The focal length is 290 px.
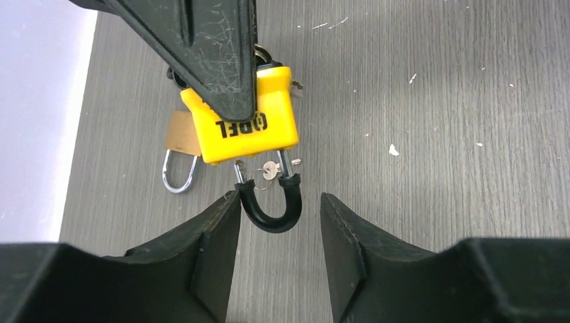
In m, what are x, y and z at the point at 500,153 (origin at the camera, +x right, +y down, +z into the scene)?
(0.160, -0.006, 0.214)

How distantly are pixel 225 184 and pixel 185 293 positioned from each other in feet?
0.870

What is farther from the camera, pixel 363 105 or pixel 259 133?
pixel 363 105

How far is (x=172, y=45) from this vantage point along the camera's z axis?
4.28 inches

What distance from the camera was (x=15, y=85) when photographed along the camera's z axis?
0.440 meters

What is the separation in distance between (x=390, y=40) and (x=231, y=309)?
1.009ft

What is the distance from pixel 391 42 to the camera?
266mm

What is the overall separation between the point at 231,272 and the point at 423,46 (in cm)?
24.3

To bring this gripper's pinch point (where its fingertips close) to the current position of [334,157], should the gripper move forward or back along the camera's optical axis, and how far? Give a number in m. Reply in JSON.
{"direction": "forward", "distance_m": 0.125}

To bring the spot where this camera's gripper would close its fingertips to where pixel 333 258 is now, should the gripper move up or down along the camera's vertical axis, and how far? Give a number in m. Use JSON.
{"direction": "down", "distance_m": 0.019}

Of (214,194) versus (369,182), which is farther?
(214,194)

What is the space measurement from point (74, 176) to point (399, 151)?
50.1 centimetres

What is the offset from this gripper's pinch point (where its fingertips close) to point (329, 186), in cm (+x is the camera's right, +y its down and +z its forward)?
(4.5, 0.5, 12.2)

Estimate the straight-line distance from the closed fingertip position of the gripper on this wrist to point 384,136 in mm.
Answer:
146

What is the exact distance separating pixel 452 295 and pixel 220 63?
10.2 centimetres

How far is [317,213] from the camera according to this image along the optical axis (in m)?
0.273

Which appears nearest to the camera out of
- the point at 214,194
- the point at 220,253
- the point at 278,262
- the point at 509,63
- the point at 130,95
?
the point at 220,253

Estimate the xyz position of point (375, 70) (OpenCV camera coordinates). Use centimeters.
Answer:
(8.4, -8.5, 26.9)

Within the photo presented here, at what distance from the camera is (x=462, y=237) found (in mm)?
219

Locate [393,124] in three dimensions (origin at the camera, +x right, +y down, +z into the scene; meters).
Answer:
(0.095, -0.033, 0.254)

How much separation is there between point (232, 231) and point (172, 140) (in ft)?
0.865

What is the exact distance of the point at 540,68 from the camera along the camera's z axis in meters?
0.211

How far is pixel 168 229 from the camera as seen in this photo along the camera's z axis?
35.8 cm

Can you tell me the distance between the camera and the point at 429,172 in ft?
0.768

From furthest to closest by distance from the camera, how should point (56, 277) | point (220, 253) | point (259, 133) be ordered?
1. point (259, 133)
2. point (220, 253)
3. point (56, 277)

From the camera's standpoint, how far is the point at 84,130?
1.591 ft

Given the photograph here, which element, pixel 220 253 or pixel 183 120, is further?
pixel 183 120
